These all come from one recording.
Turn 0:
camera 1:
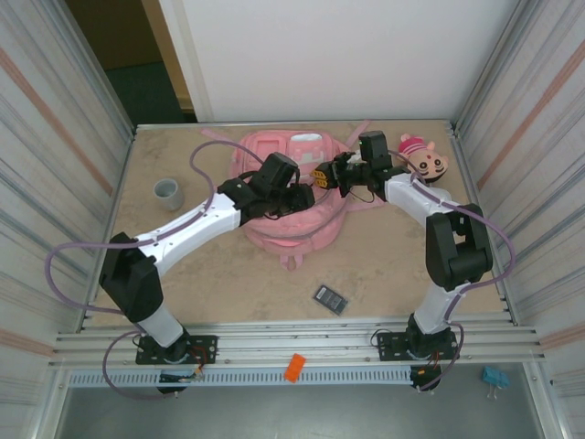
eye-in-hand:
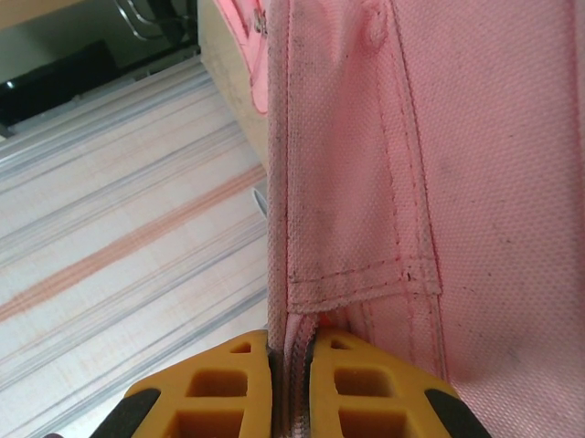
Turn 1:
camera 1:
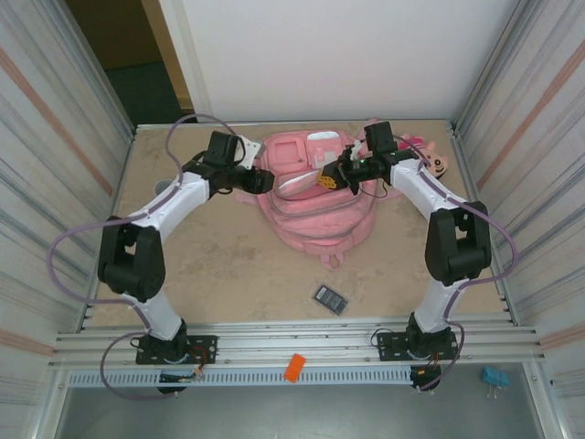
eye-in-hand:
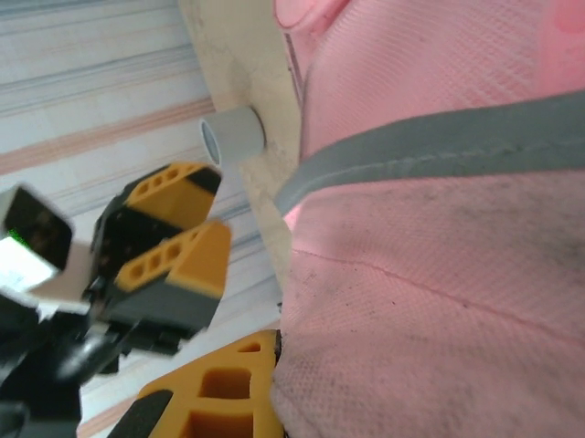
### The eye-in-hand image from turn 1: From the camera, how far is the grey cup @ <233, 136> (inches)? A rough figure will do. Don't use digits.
Nineteen inches

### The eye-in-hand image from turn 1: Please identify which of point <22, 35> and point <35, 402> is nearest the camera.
Point <35, 402>

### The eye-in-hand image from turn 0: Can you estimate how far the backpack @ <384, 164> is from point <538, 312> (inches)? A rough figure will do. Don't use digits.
Two inches

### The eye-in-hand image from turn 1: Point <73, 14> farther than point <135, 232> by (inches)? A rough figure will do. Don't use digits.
Fifteen inches

